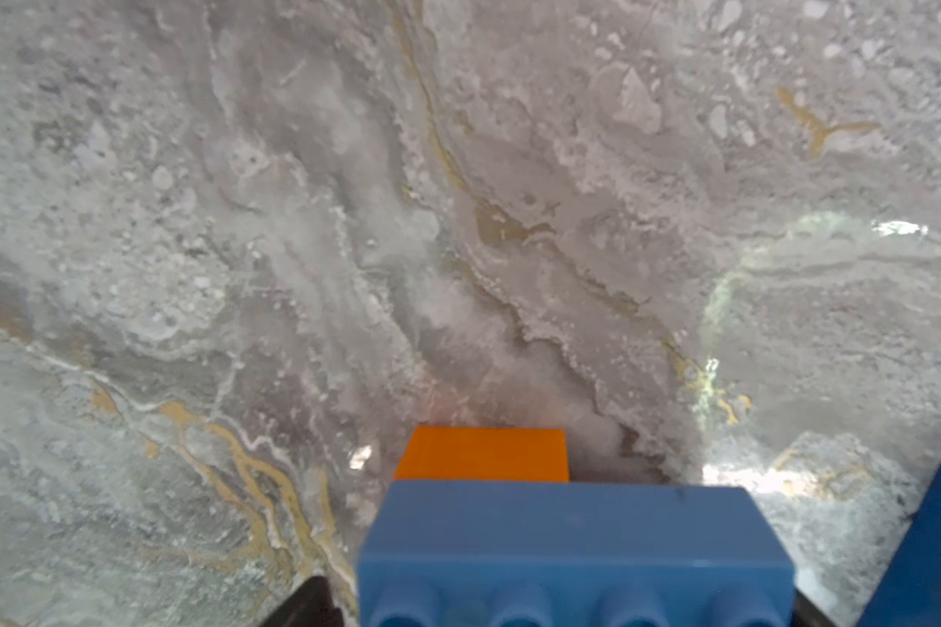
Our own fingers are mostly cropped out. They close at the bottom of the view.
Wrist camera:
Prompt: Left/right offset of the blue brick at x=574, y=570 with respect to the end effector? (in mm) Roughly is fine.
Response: right 4 mm

